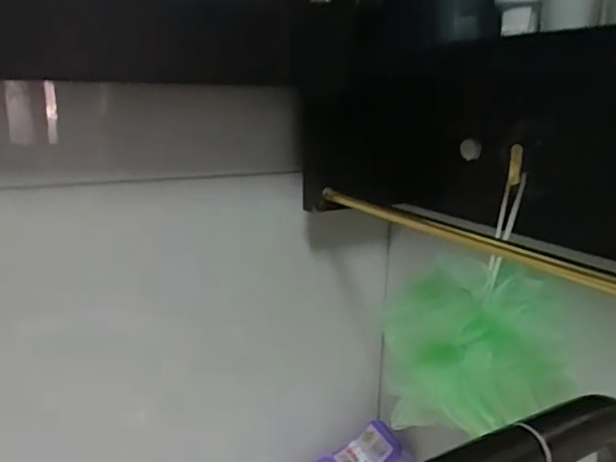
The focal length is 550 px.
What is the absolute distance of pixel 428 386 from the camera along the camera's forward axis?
0.394 meters

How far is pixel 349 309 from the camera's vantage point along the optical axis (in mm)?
584

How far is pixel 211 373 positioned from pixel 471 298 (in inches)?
12.69

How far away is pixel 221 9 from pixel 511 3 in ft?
0.622

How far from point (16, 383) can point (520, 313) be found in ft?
1.376

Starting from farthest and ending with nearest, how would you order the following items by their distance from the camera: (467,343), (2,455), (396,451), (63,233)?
(396,451)
(2,455)
(63,233)
(467,343)

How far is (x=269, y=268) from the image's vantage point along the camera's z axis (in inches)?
21.56

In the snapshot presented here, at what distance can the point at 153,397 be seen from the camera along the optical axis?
0.576 meters

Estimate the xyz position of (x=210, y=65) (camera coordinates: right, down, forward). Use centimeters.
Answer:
(-8.6, -14.6, 48.7)

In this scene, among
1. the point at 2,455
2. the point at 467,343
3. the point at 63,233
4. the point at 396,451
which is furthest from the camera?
the point at 396,451

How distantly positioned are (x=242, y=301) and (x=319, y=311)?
8.1cm

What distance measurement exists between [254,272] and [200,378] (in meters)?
0.139

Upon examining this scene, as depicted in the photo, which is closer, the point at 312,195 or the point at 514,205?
the point at 514,205

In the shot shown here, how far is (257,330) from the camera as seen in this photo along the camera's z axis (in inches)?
23.08

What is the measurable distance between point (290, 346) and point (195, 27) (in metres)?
0.344

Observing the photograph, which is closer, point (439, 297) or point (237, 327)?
point (439, 297)

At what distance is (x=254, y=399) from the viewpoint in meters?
0.611

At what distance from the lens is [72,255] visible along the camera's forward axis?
453mm

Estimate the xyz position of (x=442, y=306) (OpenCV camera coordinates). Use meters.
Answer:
(0.093, 0.052, 0.383)

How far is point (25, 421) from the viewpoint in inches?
19.78

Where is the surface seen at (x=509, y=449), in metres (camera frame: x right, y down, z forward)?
(0.079, 0.086, 0.219)

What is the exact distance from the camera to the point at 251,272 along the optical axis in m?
0.549
